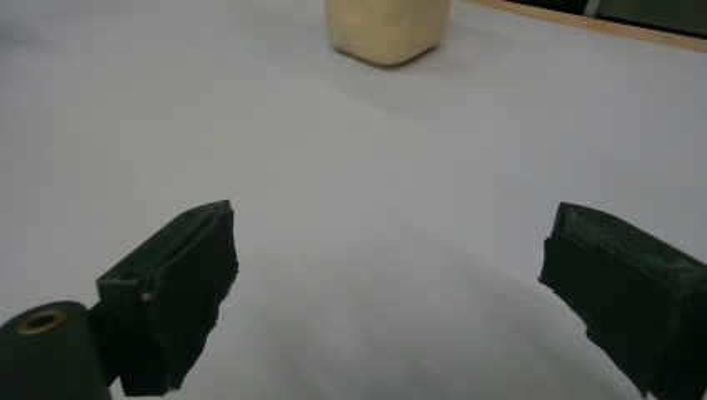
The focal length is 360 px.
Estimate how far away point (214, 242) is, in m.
0.08
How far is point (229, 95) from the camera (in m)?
0.27
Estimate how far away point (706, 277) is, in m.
0.06
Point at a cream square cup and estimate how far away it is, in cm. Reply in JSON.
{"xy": [384, 30], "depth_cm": 26.4}
